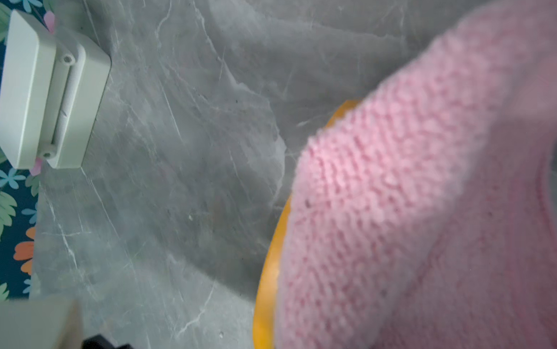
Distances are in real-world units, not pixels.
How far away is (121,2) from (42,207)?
29.0 centimetres

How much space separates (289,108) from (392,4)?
0.090 metres

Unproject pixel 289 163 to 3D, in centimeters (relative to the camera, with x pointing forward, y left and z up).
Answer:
(18.4, -0.9, 0.8)

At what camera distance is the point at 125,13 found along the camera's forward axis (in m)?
0.278

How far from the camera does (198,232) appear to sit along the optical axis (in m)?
0.230

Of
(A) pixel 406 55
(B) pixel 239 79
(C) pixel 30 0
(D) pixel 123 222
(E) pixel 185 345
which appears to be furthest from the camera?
(C) pixel 30 0

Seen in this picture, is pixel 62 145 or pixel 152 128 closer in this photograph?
pixel 152 128

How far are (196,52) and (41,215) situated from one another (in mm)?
345

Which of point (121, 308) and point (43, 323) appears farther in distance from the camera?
point (121, 308)

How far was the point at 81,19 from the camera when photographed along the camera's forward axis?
0.323 m

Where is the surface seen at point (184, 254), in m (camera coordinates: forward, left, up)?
(0.240, 0.088, -0.071)

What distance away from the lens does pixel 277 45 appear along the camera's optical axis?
18.8cm

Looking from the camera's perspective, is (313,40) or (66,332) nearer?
(66,332)

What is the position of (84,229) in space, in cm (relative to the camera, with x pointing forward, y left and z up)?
(32.7, 23.8, -6.5)

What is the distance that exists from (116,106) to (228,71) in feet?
0.514

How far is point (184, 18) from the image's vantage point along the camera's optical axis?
0.236 meters

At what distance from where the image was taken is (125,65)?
0.281 metres

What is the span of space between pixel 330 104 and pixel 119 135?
9.56 inches

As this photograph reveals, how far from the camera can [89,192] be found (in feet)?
1.050

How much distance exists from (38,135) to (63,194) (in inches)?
3.77

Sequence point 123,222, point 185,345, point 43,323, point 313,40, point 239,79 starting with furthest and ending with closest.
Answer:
point 123,222 → point 185,345 → point 239,79 → point 313,40 → point 43,323

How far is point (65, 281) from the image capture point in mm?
354

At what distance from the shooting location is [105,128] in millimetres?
301
